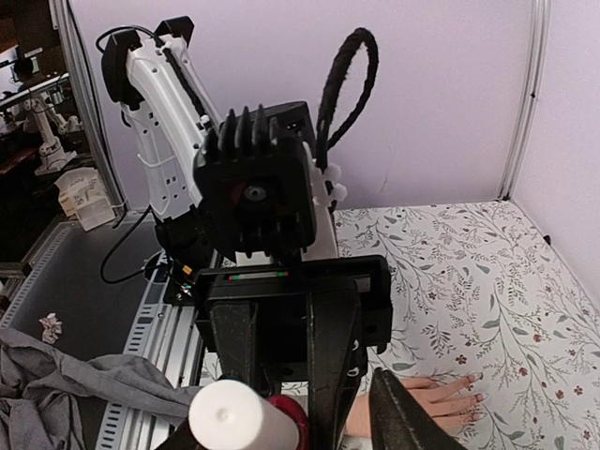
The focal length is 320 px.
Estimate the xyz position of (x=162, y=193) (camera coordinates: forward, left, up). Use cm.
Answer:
(43.5, 20.2, 4.3)

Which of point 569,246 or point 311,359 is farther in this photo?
point 569,246

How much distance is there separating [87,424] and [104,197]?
553 mm

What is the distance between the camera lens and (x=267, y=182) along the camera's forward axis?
0.099 m

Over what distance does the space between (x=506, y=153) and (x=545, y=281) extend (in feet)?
1.191

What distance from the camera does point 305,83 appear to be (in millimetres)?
600

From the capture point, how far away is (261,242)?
0.118m

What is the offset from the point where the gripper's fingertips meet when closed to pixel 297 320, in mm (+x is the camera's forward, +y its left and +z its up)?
(49, 3, 8)

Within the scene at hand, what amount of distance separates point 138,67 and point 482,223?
27.58 inches

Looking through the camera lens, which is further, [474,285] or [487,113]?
[487,113]

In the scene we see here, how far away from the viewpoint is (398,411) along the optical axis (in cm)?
6.7

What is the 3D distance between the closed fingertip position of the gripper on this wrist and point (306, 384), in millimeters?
343

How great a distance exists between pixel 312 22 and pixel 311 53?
0.063 metres

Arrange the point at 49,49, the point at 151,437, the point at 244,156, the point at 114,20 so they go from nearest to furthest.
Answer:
the point at 244,156, the point at 151,437, the point at 114,20, the point at 49,49

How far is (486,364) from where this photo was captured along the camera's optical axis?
1.258ft

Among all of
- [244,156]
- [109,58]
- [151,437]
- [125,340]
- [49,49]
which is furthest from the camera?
[49,49]

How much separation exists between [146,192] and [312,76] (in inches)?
19.02

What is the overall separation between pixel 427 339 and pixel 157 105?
46.8 cm

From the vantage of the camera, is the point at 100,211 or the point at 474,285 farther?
the point at 100,211

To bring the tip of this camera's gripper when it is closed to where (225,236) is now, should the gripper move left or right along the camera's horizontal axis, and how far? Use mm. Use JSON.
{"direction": "left", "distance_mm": 30}

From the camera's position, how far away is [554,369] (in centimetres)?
34.8

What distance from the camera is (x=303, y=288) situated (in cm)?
14.1

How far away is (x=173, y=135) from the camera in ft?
0.931

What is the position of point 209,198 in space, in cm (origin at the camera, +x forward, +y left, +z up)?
(10.2, 3.0, 0.8)

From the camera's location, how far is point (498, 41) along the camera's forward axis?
0.529m

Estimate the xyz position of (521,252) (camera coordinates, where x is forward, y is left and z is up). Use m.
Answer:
(0.557, -0.460, -0.061)

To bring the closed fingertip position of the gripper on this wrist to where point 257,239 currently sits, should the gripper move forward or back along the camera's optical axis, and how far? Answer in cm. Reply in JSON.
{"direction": "forward", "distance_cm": 2.5}
